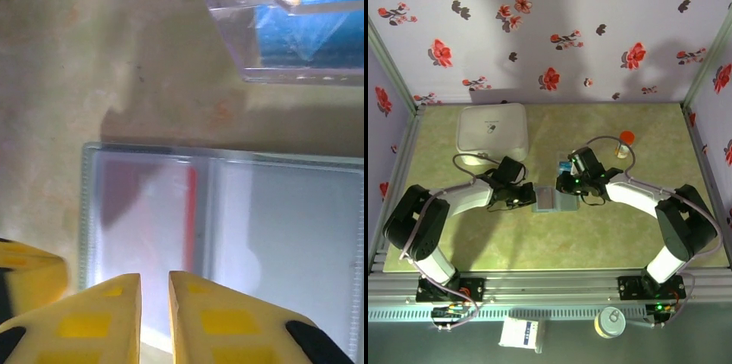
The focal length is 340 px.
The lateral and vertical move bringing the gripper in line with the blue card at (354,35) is 68 mm to the right and 62 mm up.
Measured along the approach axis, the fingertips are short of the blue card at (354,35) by 51 mm.
